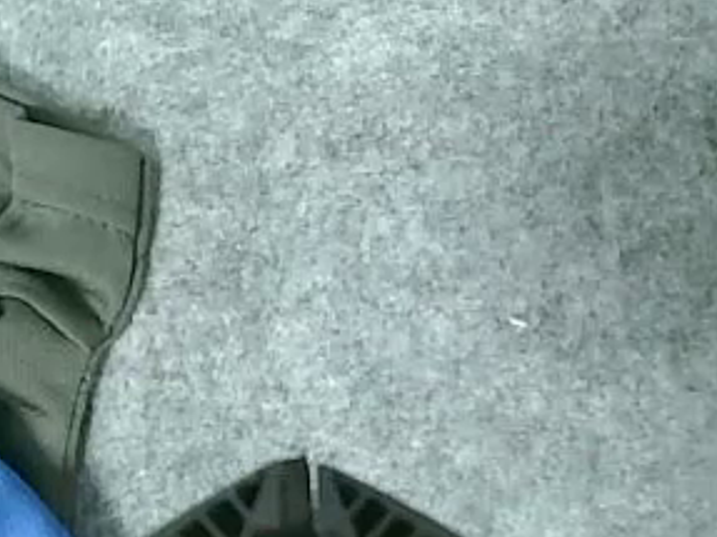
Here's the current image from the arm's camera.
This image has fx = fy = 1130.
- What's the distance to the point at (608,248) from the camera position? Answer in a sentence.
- I'd say 21.7 cm.
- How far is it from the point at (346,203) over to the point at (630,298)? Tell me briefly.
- roughly 5.9 cm
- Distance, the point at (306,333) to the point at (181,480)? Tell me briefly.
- 4.0 cm
